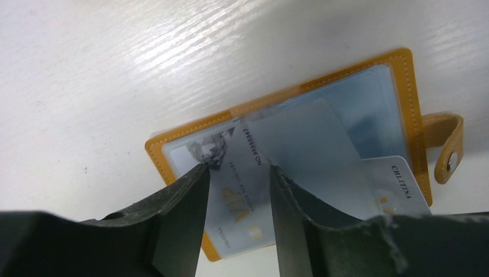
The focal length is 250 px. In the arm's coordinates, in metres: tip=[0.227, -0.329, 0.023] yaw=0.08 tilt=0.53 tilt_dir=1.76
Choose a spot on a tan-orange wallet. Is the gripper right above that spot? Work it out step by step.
Tan-orange wallet: pixel (433, 130)
Spot straight below the gripper: (241, 161)
Gap right in the image ~ 0.111 m
Gap up in the image ~ 0.024 m
Image right, in the arm's axes = (cos(yaw), sin(yaw)) = (cos(0.08), sin(0.08)) = (0.997, 0.080)
Image up, in the arm's axes = (-sin(yaw), cos(yaw)) = (-0.080, 0.997)
Move = gap right * image right + gap up * image up = 0.111 * (0.997, 0.080) + 0.024 * (-0.080, 0.997) = (0.109, 0.033) m
New position = tip + move = (0.227, -0.329) + (0.109, 0.033) = (0.336, -0.296) m
Distance to move = sqrt(0.109**2 + 0.033**2) = 0.114 m
Lined up (within 0.02 m)? 0.114 >= 0.02, so no
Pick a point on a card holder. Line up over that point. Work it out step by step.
Card holder: pixel (382, 121)
Spot straight below the gripper: (241, 161)
Gap right in the image ~ 0.082 m
Gap up in the image ~ 0.029 m
Image right, in the arm's axes = (cos(yaw), sin(yaw)) = (cos(0.08), sin(0.08)) = (0.997, 0.080)
Image up, in the arm's axes = (-sin(yaw), cos(yaw)) = (-0.080, 0.997)
Move = gap right * image right + gap up * image up = 0.082 * (0.997, 0.080) + 0.029 * (-0.080, 0.997) = (0.079, 0.035) m
New position = tip + move = (0.227, -0.329) + (0.079, 0.035) = (0.306, -0.294) m
Distance to move = sqrt(0.079**2 + 0.035**2) = 0.086 m
Lined up to begin with (within 0.02 m)? 0.086 >= 0.02, so no
